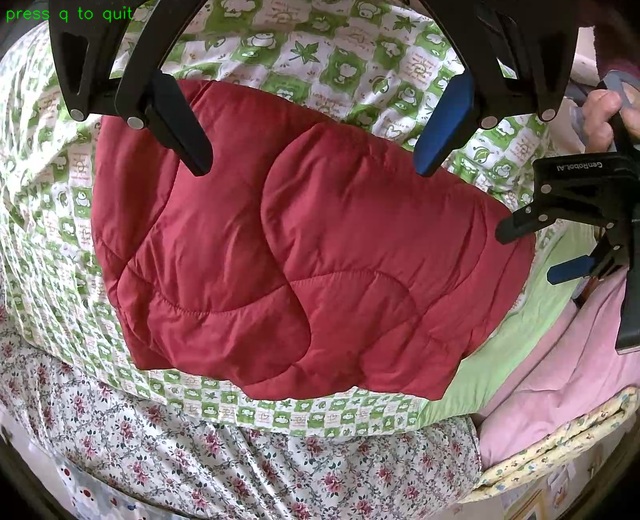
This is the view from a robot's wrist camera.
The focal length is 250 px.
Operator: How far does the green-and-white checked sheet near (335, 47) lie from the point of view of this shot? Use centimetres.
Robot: approx. 16.6 cm
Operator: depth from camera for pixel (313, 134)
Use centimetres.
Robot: approx. 14.6 cm
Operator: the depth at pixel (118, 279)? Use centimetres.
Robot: approx. 16.3 cm
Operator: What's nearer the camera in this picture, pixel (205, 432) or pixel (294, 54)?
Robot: pixel (294, 54)
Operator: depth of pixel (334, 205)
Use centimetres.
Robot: approx. 15.5 cm
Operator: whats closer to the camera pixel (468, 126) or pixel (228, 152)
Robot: pixel (468, 126)
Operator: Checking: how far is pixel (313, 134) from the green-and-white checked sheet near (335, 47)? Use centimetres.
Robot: approx. 10.9 cm
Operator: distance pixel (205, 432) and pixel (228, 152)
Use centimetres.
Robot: approx. 55.5 cm
